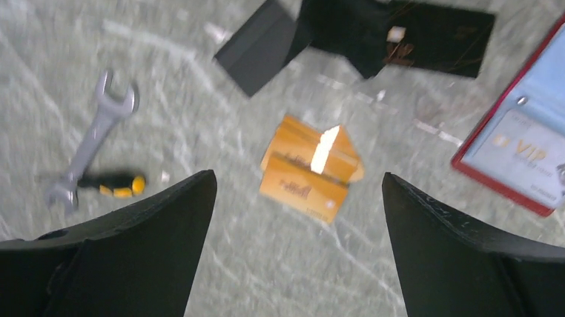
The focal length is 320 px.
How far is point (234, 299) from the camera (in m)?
0.415
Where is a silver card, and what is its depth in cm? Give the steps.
Pixel: (527, 155)
Endpoints: (518, 191), (551, 130)
Size in pixels = √((551 − 518)² + (191 − 130)²) = 69 px
Actual size ≈ 6.0 cm
Depth = focal length × actual size ÷ size in pixels = 320 × 6.0 ÷ 69 = 27.8 cm
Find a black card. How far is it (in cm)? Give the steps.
Pixel: (437, 37)
Endpoints: (389, 30), (486, 46)
Size in pixels = √((486 − 389)² + (46 − 30)²) = 98 px
Actual size ≈ 8.1 cm
Depth = focal length × actual size ÷ size in pixels = 320 × 8.1 ÷ 98 = 26.4 cm
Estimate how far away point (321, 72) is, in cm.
29.6
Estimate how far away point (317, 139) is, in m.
0.316
